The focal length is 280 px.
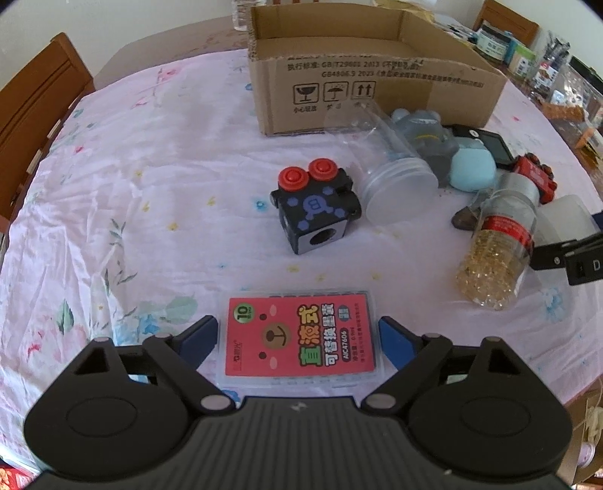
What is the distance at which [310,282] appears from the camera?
17.0 centimetres

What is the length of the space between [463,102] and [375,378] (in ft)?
0.846

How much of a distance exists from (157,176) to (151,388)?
196mm

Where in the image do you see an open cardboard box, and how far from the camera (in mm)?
(369, 63), 174 mm

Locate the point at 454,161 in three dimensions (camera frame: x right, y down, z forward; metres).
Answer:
(0.127, -0.075, 0.194)

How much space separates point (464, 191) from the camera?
20.5 cm

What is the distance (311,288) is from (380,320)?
4.6 centimetres

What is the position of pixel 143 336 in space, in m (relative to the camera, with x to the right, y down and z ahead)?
(-0.095, 0.051, 0.149)

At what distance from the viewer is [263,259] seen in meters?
0.177

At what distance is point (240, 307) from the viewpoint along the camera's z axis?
0.158 meters

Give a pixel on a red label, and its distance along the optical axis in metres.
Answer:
[300, 341], 0.147 metres

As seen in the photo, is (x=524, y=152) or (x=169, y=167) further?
(x=524, y=152)

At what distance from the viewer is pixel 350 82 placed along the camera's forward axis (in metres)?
0.189

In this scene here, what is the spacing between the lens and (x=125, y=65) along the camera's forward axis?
1.201ft

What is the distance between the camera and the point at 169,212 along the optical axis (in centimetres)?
19.2

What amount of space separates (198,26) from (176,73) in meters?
0.289

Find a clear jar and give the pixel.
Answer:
(392, 181)

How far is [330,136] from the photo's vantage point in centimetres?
23.2

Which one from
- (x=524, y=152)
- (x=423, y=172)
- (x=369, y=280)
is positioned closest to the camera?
(x=423, y=172)

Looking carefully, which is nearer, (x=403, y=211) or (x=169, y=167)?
(x=403, y=211)
